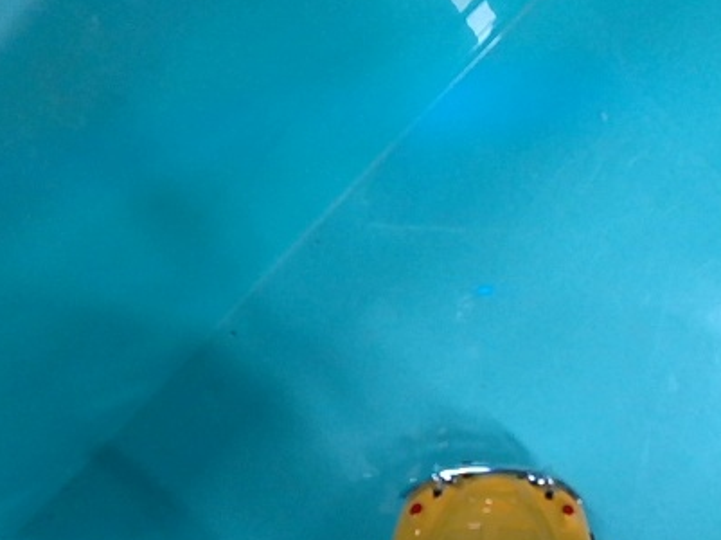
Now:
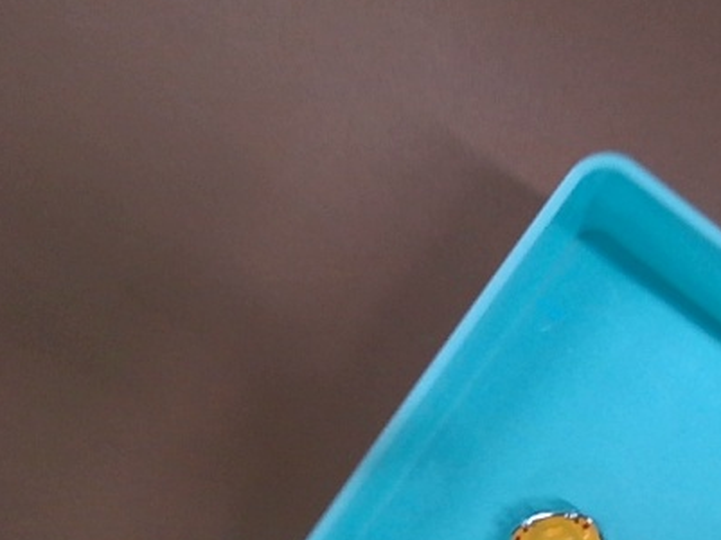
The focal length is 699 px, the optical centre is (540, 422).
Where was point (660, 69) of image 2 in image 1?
out of view
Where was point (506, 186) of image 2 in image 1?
out of view
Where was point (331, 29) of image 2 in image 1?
out of view
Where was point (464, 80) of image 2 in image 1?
out of view
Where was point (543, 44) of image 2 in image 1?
out of view
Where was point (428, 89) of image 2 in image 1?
out of view
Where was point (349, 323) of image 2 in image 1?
out of view
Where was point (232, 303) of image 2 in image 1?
out of view
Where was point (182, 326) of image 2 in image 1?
out of view
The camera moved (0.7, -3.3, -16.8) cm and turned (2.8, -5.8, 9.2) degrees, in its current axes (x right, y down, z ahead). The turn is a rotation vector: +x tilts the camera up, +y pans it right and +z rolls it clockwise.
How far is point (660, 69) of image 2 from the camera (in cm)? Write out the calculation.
Same point in image 1: out of view, so can't triangulate
Estimated depth ≈ 30.4 cm
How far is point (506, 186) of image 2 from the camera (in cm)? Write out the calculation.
Same point in image 1: out of view, so can't triangulate
Estimated depth ≈ 31.3 cm
